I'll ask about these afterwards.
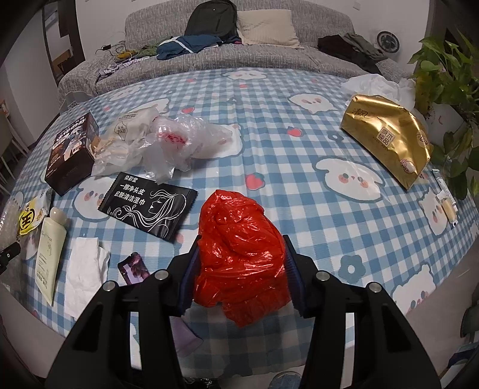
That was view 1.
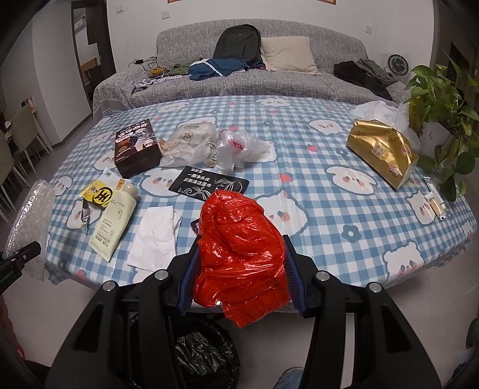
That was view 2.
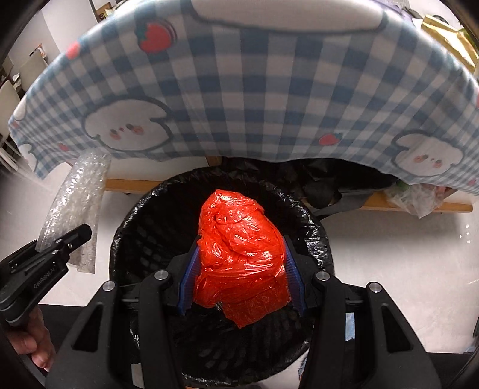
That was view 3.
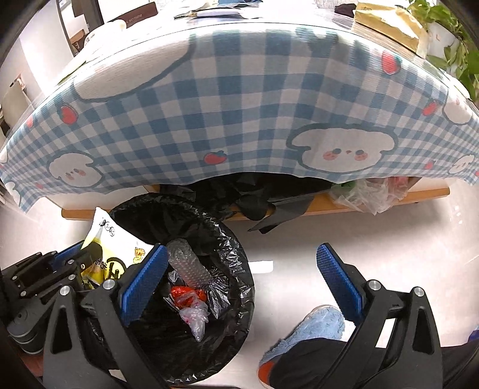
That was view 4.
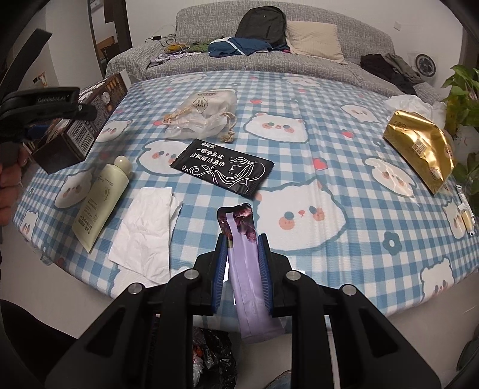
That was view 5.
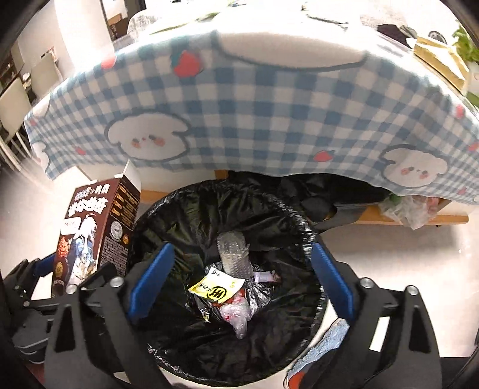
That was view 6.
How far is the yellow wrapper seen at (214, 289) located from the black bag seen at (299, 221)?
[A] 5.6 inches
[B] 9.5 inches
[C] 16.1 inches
B

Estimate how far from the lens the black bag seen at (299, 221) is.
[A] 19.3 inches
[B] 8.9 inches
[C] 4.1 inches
B

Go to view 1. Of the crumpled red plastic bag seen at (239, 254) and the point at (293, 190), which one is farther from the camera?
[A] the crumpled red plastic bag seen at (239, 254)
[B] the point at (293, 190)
B

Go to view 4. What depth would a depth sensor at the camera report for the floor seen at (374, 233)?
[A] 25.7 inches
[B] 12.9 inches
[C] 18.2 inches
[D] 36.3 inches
C

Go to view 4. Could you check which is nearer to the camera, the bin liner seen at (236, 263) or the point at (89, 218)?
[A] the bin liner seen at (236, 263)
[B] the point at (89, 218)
A

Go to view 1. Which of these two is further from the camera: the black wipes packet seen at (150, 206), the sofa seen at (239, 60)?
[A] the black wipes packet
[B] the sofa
B

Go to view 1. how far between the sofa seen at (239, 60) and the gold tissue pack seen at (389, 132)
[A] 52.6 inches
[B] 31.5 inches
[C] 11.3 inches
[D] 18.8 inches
B

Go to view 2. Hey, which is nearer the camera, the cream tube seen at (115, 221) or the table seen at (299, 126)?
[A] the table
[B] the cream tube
B

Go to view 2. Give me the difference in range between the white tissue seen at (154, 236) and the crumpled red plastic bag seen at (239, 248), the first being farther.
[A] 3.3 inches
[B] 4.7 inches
B

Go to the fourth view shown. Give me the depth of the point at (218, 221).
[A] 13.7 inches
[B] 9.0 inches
B

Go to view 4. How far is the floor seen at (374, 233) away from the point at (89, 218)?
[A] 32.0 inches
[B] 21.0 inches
A

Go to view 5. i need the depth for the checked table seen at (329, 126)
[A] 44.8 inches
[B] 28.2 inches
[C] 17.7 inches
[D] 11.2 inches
D

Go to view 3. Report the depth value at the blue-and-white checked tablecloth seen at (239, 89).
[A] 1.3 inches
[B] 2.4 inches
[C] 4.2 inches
C

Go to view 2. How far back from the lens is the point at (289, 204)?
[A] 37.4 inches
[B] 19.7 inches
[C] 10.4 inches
C

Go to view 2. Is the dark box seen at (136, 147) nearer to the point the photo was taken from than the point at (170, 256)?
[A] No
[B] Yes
A

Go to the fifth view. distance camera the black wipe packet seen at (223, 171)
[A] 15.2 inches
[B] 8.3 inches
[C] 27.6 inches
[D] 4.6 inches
B

